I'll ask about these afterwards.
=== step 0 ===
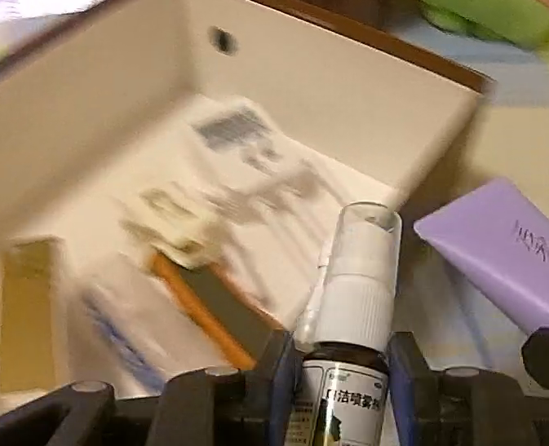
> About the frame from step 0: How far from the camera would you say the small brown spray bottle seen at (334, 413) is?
13.2 centimeters
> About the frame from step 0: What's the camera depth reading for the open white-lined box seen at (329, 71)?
38.4 centimeters
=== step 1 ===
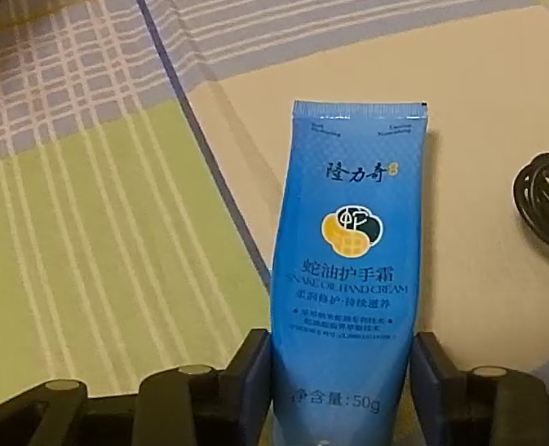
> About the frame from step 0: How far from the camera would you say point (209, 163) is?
38.7 centimeters
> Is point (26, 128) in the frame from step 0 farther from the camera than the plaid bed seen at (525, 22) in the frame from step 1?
yep
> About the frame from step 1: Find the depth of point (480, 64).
23.6 centimeters
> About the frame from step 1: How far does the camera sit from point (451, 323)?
18.5 centimeters
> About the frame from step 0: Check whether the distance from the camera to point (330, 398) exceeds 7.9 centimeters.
yep
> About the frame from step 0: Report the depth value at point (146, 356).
27.6 centimeters
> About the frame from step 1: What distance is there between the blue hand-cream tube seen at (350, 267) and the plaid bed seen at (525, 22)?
16.3 centimeters
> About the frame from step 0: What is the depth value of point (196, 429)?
8.6 centimeters
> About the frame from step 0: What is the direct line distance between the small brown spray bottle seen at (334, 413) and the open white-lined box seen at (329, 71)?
29.0 centimeters
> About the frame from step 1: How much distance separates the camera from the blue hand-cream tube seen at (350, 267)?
16.3 centimeters
